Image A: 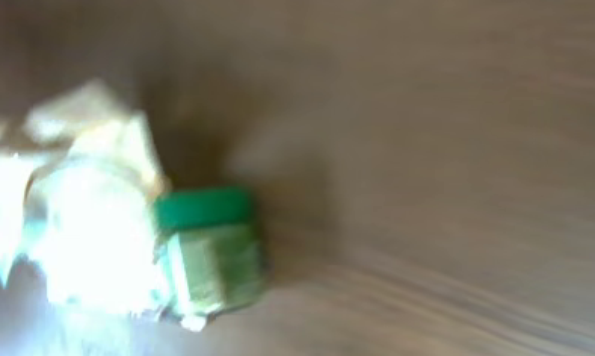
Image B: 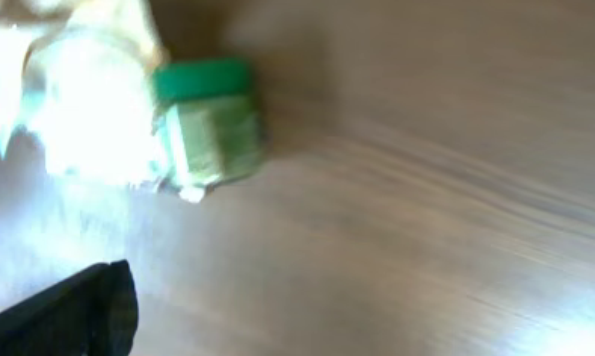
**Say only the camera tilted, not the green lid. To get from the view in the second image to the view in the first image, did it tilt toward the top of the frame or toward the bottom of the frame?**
Toward the top of the frame

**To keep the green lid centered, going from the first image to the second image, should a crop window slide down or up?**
Up

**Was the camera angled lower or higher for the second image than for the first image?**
Lower

